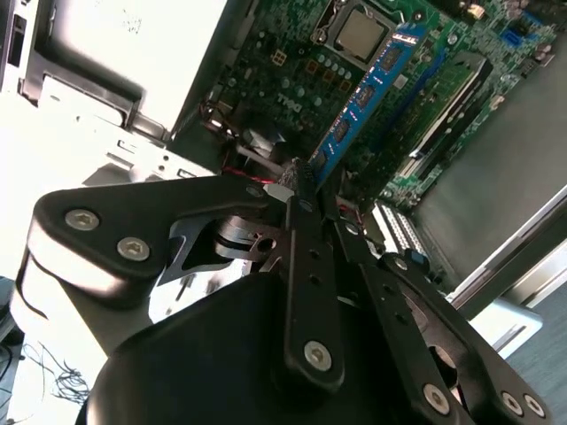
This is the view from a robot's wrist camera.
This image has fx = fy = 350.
farther target (the point at 21,388, the point at 73,129) = The point at 21,388.
farther target (the point at 227,310, the point at 123,140) = The point at 123,140.
farther target (the point at 136,97, the point at 500,398) = The point at 136,97.
lens-to-point at 301,262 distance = 9.1 centimetres.
Euclidean the point at 301,262–the point at 500,398 = 5.5 centimetres.
spatial distance the point at 73,129 to the point at 136,97 = 4.1 centimetres.
